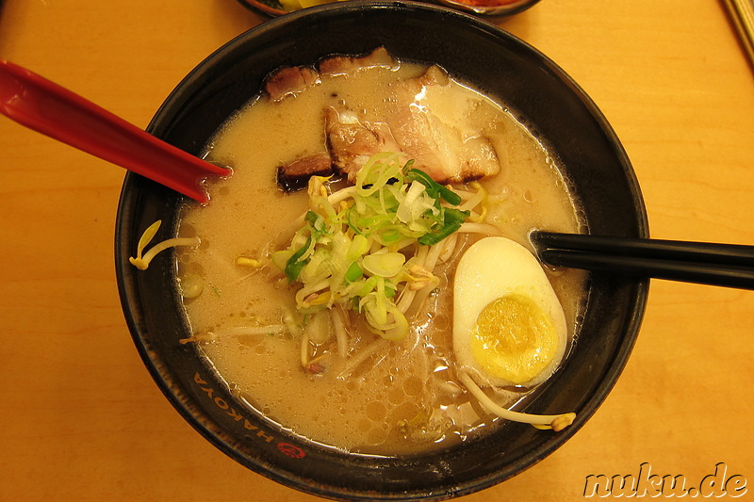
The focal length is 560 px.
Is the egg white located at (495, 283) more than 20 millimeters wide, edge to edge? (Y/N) Y.
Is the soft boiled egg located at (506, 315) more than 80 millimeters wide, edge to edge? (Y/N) N.
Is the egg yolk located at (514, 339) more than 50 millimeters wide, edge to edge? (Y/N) N.
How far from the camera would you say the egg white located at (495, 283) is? Roughly 207 millimeters.
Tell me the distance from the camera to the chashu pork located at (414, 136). Roughly 229 millimeters.
